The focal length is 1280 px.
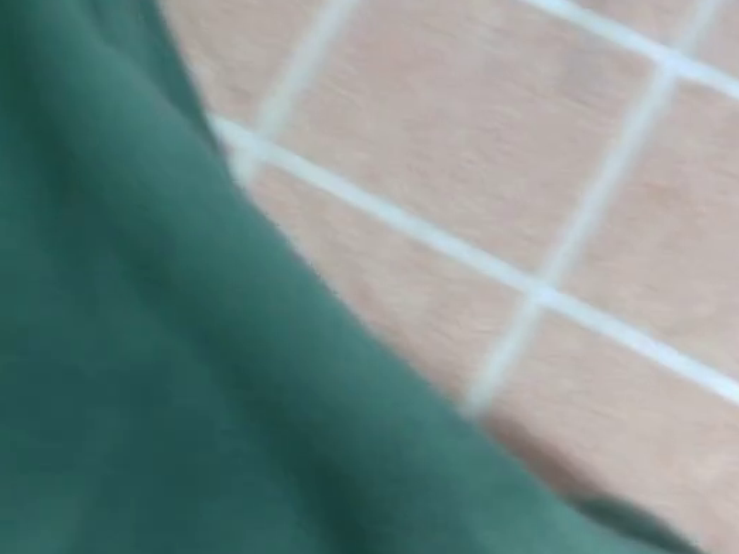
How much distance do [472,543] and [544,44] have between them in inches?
2.84

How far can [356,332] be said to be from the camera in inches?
6.89

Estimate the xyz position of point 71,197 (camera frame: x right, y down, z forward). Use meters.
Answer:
(-0.042, -0.011, 0.177)

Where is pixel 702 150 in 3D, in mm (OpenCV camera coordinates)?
(46, -17, 187)

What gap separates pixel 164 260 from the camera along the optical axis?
0.174 metres

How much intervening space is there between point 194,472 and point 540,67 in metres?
0.076

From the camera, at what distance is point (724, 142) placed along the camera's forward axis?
18.7 cm

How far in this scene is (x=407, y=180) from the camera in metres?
0.186

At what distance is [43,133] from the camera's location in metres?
0.178

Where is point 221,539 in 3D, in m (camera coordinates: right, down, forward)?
(-0.020, 0.036, 0.171)

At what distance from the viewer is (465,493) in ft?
0.551

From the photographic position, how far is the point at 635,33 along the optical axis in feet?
0.622

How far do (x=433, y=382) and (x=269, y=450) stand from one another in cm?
2.5

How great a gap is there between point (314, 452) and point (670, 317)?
53 mm

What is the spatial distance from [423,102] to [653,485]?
0.062m

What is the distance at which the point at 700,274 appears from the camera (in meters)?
0.184

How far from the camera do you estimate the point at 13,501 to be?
17.2 centimetres
